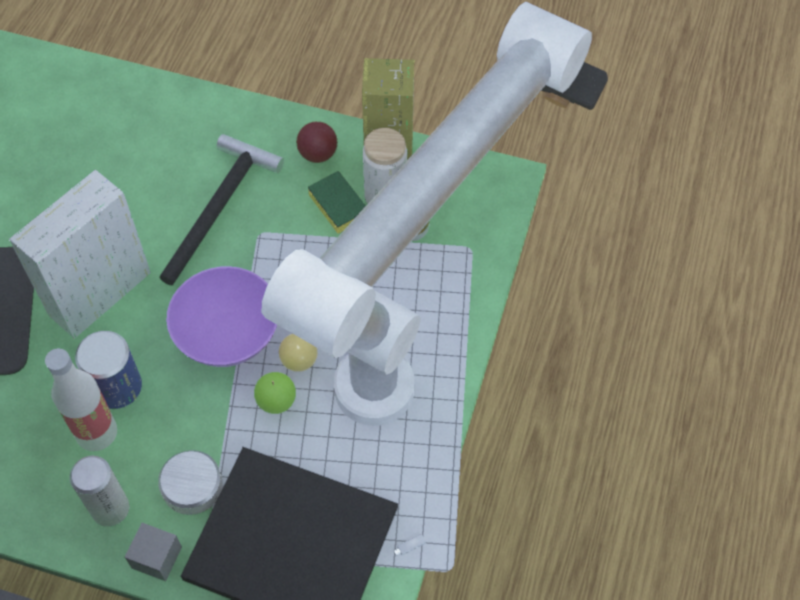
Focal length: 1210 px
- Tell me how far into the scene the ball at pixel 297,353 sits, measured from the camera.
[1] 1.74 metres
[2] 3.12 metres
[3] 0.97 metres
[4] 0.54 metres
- [1]
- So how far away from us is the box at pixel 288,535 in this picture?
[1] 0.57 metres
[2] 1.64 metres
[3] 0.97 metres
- [2]
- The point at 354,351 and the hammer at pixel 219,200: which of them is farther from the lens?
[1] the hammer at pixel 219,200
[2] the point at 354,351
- [1]
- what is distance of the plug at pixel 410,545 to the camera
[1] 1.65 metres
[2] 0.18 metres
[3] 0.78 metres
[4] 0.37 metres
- [1]
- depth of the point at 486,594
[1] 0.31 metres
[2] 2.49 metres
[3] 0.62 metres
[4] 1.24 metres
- [2]
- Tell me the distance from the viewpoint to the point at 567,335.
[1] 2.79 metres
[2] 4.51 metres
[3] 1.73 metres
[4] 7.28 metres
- [1]
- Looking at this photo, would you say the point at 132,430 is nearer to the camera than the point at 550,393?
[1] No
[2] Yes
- [2]
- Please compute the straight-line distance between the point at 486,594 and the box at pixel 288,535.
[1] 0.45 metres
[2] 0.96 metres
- [2]
